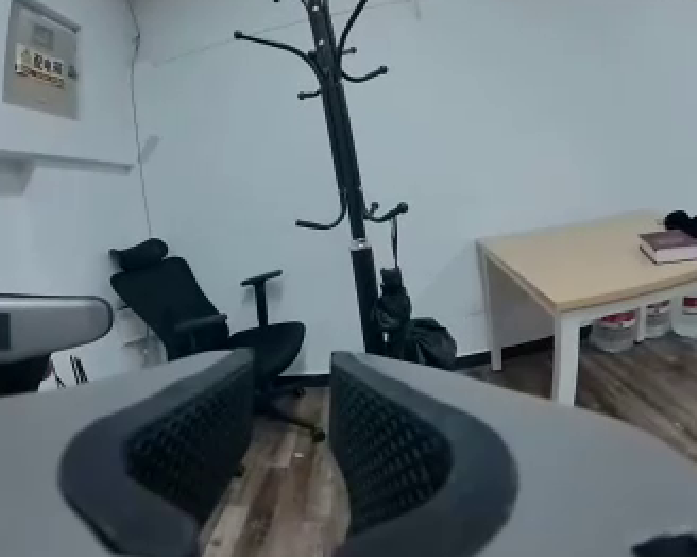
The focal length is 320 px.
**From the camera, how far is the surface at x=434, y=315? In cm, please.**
Depth: 180.3 cm.

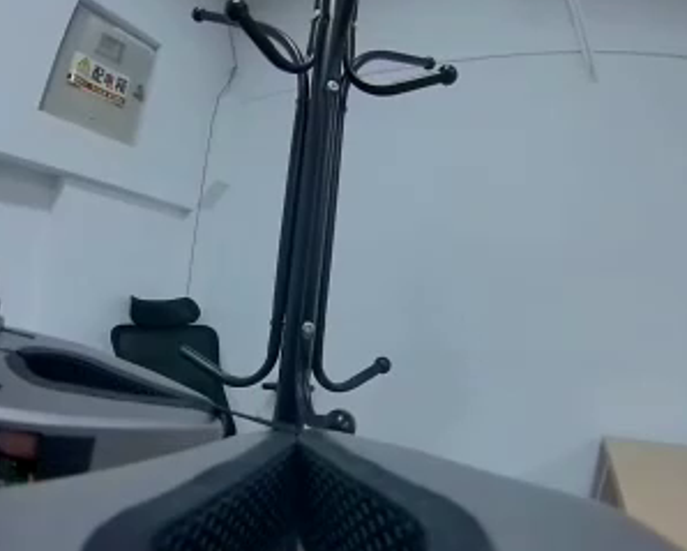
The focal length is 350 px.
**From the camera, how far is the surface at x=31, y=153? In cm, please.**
Depth: 92.8 cm.

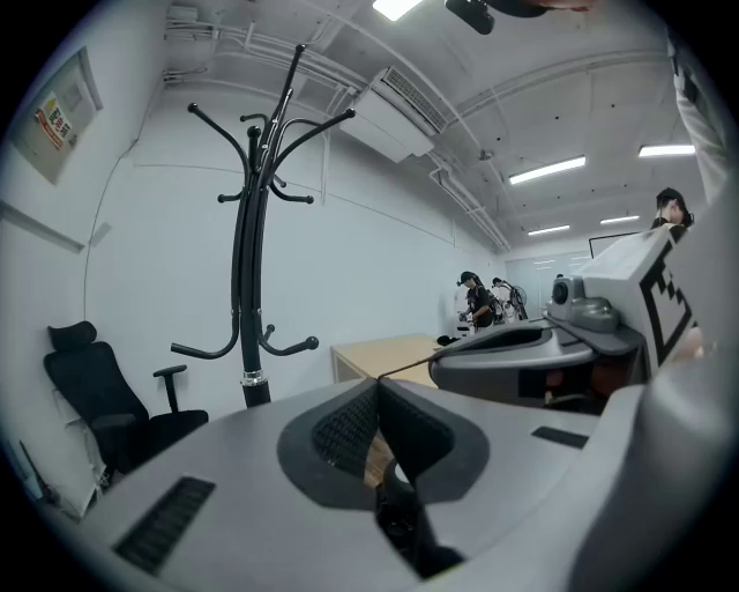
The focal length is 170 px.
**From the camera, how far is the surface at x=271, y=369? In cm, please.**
Depth: 109.2 cm.

